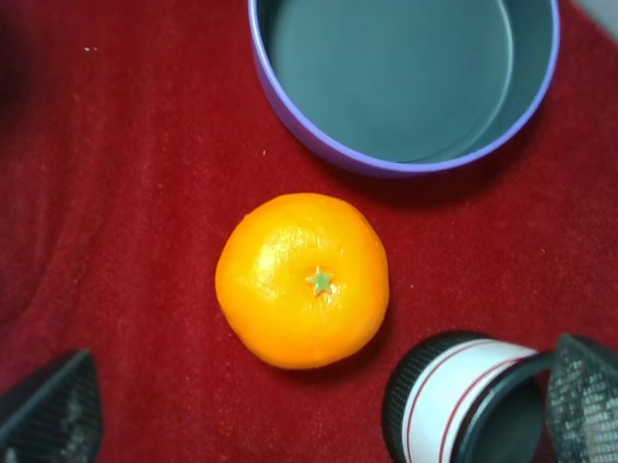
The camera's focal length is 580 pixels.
How should the jaws travel relative to themselves to get to the cup at (464, 401)? Reply in plain English. To get to the cup at (464, 401): 54mm to the right, 67mm down and 79mm forward.
